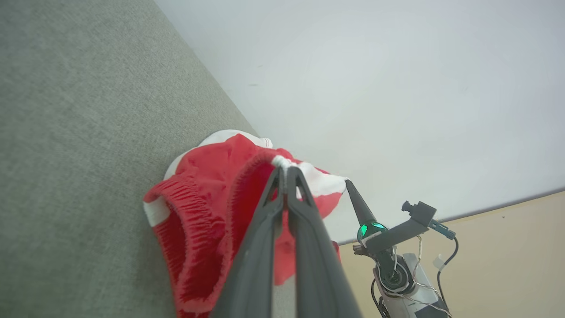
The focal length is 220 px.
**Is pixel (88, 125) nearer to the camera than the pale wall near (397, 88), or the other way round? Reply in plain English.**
In this photo, of the pale wall near (397, 88) and pixel (88, 125), the one closer to the camera is pixel (88, 125).

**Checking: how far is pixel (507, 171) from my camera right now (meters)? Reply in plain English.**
The distance from the camera to pixel (507, 171) is 0.781 m.

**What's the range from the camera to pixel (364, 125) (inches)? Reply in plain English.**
The range from the camera to pixel (364, 125) is 24.1 in.

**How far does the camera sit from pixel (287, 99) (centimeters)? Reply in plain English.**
The depth of pixel (287, 99) is 51.8 cm.

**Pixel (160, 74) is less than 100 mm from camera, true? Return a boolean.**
false

